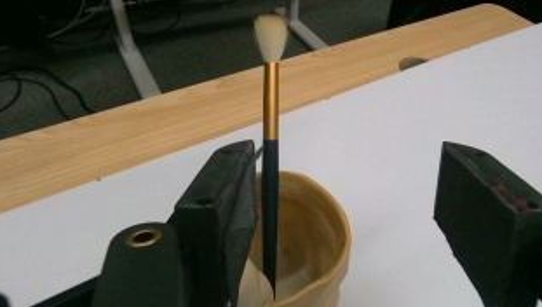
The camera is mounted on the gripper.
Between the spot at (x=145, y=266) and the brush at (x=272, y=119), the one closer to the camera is the spot at (x=145, y=266).
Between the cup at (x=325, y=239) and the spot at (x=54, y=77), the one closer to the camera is the cup at (x=325, y=239).
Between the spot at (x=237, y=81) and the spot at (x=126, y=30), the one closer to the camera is the spot at (x=237, y=81).
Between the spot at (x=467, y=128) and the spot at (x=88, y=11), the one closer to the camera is the spot at (x=467, y=128).
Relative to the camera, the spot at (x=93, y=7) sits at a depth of 174.6 cm.
